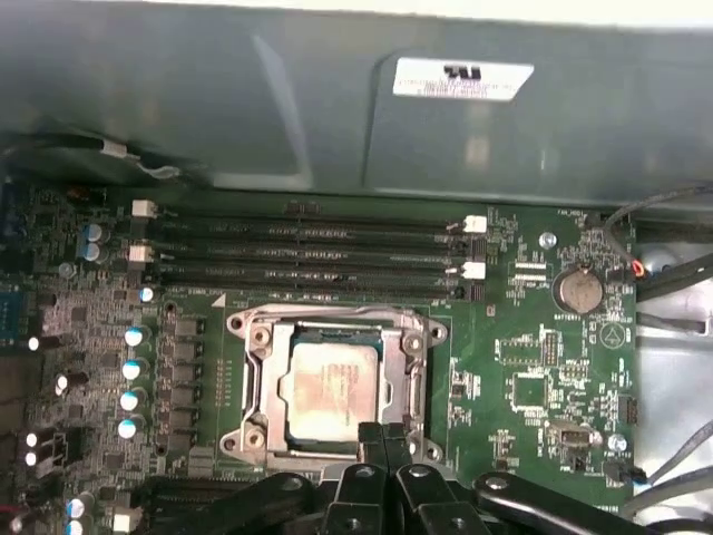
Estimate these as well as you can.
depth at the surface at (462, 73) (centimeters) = 10.0
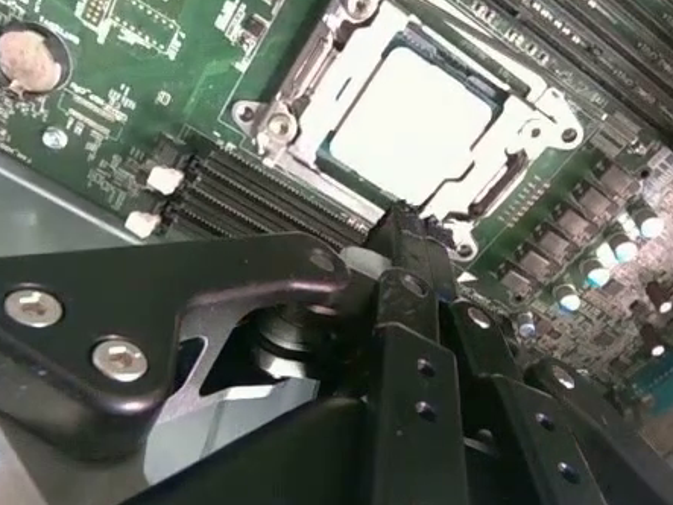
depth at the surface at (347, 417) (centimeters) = 8.2
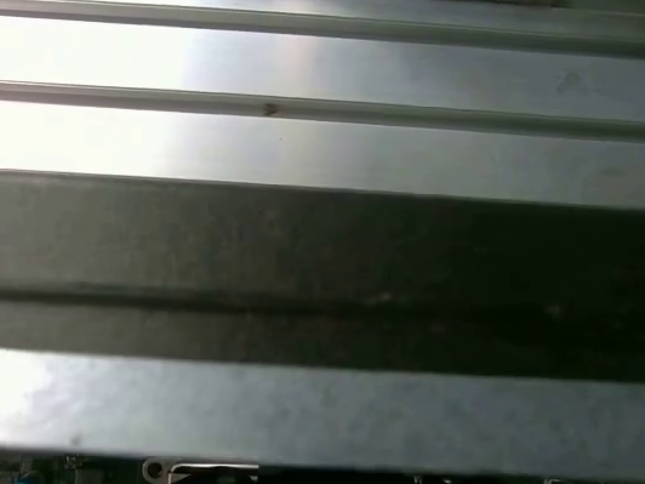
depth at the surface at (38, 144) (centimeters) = 20.2
